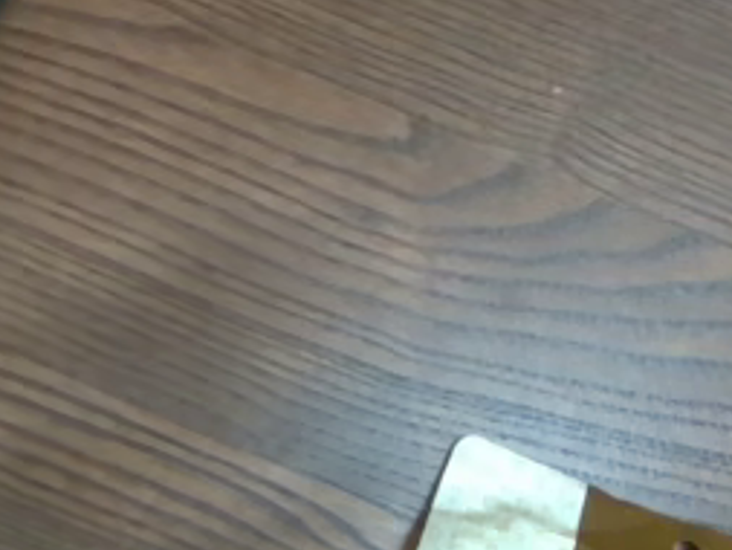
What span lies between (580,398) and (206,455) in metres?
0.120

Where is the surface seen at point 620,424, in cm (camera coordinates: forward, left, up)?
(30.4, -8.1, -4.8)

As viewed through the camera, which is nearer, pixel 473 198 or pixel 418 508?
pixel 418 508

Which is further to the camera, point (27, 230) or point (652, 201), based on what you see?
point (652, 201)

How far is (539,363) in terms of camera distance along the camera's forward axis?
305mm

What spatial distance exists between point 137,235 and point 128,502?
0.279ft

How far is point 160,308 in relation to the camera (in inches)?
11.73

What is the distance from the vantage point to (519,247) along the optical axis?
0.313m

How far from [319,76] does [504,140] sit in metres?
0.065

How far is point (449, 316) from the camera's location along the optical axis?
12.05 inches

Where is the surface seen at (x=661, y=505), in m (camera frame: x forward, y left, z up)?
(0.299, -0.093, -0.073)

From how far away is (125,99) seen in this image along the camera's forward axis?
311 mm

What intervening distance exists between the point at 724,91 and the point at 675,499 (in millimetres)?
138

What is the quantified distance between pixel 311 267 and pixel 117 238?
6.3cm

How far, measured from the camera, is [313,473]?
0.291m

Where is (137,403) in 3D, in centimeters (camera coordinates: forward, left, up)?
(29.1, 7.2, -4.1)

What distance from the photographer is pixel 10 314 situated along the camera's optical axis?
293 mm

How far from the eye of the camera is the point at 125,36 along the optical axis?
316 millimetres

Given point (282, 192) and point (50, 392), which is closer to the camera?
point (50, 392)

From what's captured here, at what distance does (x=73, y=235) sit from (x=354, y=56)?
0.110 metres

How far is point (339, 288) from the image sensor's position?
30.5 cm
